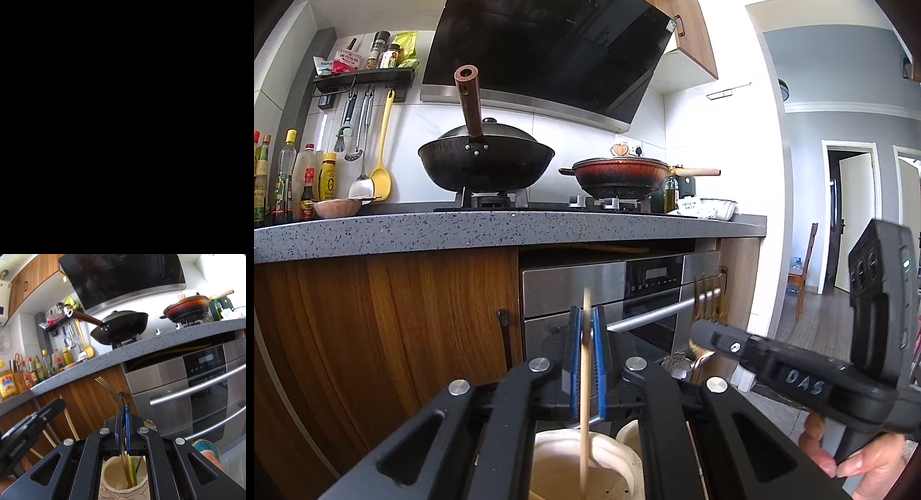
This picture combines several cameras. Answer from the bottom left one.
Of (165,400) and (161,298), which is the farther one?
(161,298)

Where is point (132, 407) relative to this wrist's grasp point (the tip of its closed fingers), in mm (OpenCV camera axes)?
(29, 67, 273)

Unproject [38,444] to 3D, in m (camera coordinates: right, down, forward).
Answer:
(-0.406, 0.319, 0.374)

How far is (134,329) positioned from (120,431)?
570 mm

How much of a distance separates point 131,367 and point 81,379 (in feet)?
0.609

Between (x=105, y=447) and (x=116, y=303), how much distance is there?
3.260 feet

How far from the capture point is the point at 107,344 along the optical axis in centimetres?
64.0

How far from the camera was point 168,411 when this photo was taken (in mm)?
391

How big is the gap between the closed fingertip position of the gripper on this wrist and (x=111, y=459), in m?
0.105

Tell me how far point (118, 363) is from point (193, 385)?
273mm

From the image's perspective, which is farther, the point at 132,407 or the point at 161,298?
the point at 161,298

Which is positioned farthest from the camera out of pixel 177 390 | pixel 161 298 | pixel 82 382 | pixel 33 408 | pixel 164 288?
pixel 161 298

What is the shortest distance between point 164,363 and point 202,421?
315 mm

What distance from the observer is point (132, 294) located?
2.473 ft

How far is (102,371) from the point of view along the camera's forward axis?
0.388 meters

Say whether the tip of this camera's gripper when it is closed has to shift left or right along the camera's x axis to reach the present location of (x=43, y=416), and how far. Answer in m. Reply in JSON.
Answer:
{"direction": "left", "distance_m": 0.099}

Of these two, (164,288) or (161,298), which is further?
(161,298)

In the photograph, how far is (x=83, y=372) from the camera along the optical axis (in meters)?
0.368

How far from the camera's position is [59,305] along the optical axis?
30.60 inches

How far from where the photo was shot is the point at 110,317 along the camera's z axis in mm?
523

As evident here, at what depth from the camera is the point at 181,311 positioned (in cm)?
49.7

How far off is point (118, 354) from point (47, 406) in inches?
9.97

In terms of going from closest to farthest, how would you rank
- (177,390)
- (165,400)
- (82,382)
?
1. (165,400)
2. (177,390)
3. (82,382)

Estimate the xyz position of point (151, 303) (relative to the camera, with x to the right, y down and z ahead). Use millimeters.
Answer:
(233, -612, 804)

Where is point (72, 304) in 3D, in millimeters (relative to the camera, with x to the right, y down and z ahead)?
(-429, -614, 776)

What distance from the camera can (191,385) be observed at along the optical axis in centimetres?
35.9

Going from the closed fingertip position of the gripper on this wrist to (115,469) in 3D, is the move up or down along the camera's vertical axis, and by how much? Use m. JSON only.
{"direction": "down", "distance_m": 0.117}
